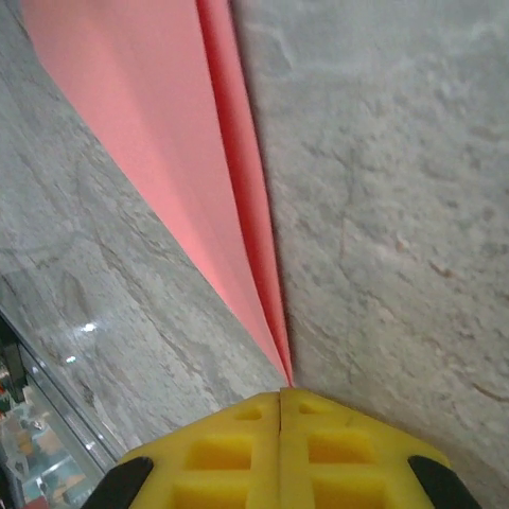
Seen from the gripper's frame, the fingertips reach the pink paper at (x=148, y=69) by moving 1.2 in to the left, 2.8 in up and 1.5 in forward.
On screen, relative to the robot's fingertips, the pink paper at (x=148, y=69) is higher.
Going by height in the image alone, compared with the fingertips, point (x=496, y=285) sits higher.
